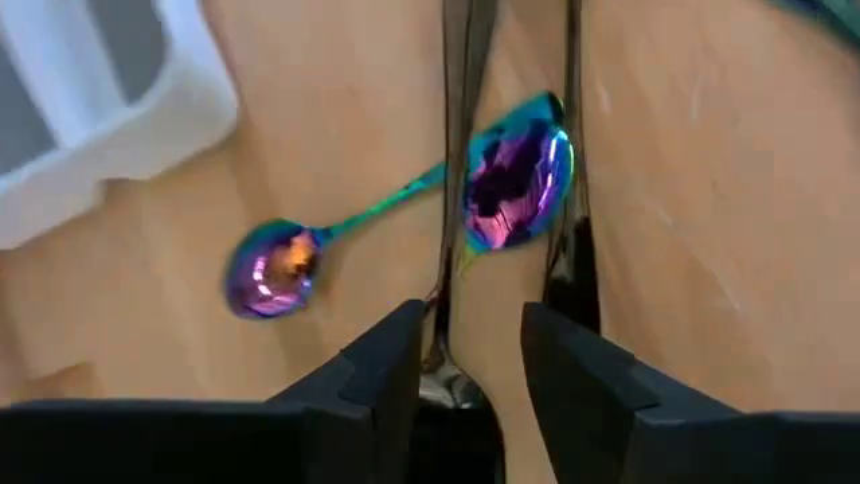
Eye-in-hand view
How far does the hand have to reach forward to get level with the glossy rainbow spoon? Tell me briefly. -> 4.5 cm or so.
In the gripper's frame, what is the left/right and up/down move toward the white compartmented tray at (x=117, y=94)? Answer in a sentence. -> Shift 13.5 cm left and 5.4 cm up.
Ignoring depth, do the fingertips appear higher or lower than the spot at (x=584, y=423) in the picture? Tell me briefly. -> In the picture, the fingertips appear higher than the spot at (x=584, y=423).
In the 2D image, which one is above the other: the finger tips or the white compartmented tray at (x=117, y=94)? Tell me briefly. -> In the 2D image, the white compartmented tray at (x=117, y=94) is above the finger tips.
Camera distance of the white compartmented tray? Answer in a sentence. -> That's 16.9 cm.
